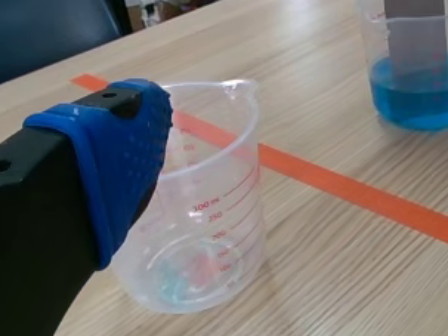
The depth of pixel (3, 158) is 92 mm.
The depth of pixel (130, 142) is 112 mm.
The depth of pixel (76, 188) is 101 mm.
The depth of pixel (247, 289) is 292 mm.
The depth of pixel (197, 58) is 586 mm.
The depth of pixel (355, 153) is 382 mm.
